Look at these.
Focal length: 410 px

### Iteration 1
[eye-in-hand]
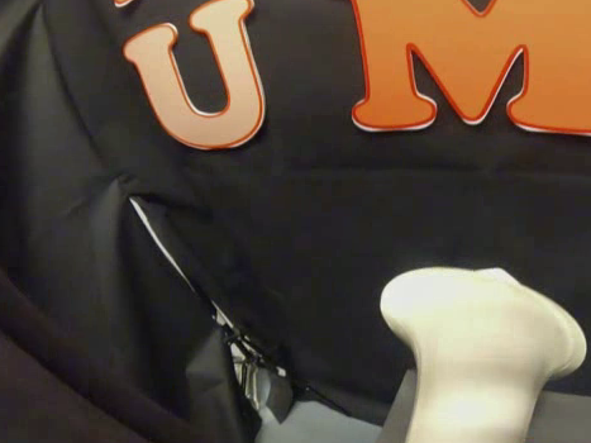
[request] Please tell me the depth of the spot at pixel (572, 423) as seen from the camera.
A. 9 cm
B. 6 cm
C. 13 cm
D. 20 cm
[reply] C
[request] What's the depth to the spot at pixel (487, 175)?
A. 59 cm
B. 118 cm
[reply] A
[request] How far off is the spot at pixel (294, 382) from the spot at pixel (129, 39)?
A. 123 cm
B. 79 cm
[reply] A

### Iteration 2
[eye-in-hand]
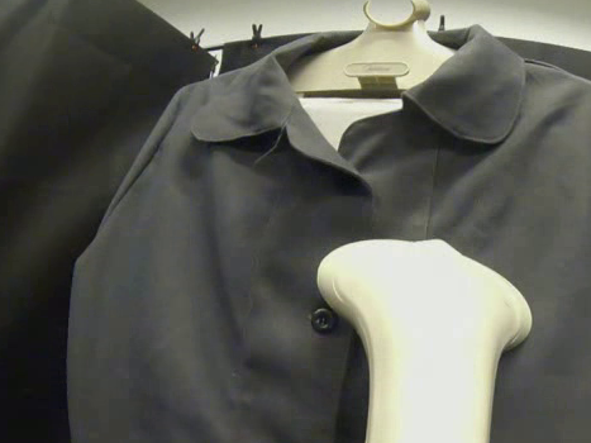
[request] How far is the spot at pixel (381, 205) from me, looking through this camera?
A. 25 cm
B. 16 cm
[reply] A
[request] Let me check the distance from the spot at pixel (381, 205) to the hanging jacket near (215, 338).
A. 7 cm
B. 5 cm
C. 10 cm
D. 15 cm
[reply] D
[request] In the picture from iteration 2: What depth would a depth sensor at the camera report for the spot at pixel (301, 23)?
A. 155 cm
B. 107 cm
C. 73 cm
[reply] A
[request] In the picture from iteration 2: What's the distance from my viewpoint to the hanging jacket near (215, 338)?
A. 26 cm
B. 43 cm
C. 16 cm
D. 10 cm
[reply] A
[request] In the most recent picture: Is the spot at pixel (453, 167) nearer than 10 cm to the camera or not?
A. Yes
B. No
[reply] B
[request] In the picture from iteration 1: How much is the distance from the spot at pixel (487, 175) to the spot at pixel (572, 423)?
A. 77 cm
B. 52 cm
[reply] B
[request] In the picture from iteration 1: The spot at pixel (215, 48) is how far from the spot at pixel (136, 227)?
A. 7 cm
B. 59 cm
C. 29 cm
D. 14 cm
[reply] B
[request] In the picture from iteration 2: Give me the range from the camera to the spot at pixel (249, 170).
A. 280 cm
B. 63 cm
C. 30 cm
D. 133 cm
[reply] C
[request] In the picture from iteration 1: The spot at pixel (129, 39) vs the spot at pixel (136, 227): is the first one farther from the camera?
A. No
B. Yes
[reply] A
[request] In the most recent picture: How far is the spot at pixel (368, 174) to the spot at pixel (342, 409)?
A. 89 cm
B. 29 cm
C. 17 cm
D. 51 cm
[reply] C
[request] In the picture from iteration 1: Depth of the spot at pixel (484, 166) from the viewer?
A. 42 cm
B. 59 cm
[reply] B
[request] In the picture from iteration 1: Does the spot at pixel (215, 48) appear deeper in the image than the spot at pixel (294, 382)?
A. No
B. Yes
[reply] A
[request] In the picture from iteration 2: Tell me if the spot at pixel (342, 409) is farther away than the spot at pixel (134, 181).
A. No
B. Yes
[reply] A
